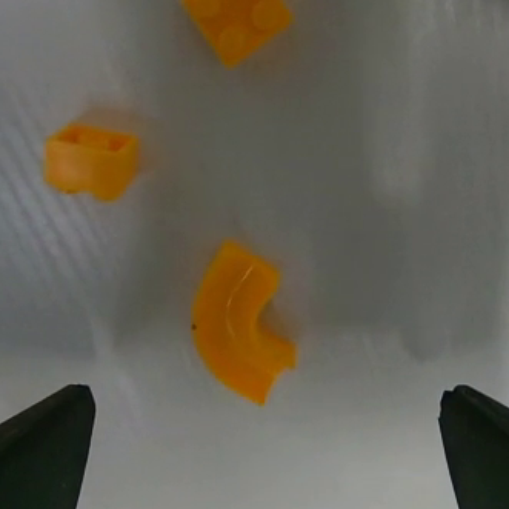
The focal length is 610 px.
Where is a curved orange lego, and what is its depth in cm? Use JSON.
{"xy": [242, 351], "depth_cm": 15.5}
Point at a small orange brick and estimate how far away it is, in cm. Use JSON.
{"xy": [236, 5], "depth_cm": 11.5}
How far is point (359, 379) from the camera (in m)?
0.164
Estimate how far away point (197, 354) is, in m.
0.161
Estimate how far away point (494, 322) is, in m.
0.155
